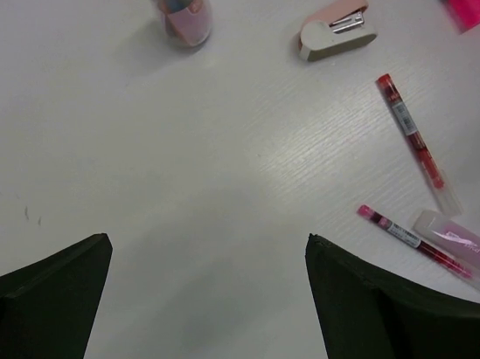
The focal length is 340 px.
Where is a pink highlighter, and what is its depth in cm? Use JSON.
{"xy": [474, 251], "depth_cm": 29.5}
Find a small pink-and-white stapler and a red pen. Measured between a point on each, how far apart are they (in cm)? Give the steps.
Small pink-and-white stapler: pixel (334, 31), depth ≈ 29.6 cm
Red pen: pixel (450, 208), depth ≈ 30.5 cm
Offset in the image plane ≈ 18.9 cm
Depth offset = 30.5 - 29.6 = 0.9 cm
Straight-line distance = √(offset in the image plane² + depth offset²) = √(18.9² + 0.9²) = 18.9 cm
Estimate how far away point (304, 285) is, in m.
0.323
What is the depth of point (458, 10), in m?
0.293
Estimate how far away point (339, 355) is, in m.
0.108
